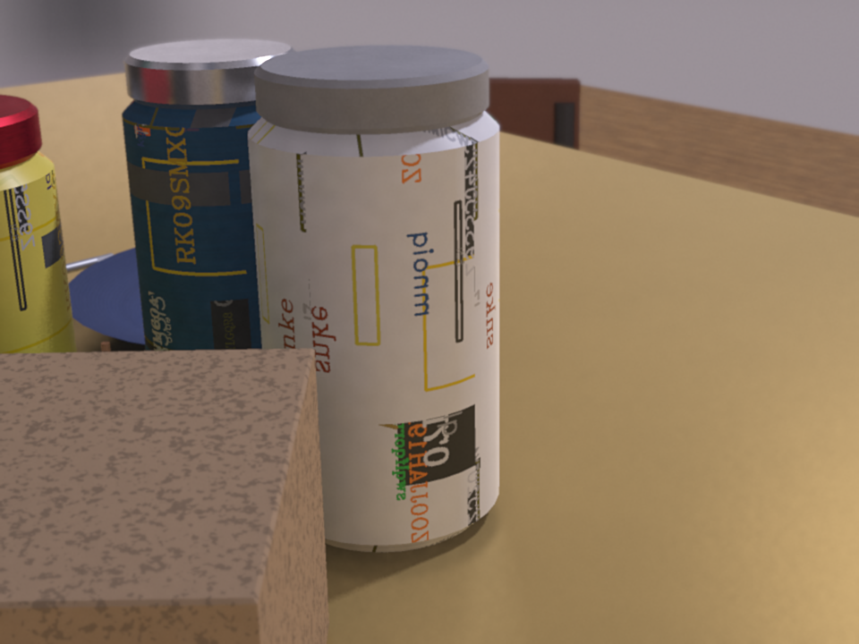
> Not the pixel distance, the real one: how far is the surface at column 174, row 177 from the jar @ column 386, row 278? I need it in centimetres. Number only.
9.8
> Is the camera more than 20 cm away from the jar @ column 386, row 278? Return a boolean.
true
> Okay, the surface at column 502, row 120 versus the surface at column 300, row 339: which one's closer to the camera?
surface at column 300, row 339
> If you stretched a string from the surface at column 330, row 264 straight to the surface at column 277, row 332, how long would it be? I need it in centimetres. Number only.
3.3
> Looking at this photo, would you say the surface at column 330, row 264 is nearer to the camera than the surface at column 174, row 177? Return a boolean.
true
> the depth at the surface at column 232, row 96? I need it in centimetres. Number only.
41.5
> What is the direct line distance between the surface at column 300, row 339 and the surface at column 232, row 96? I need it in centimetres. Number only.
9.0
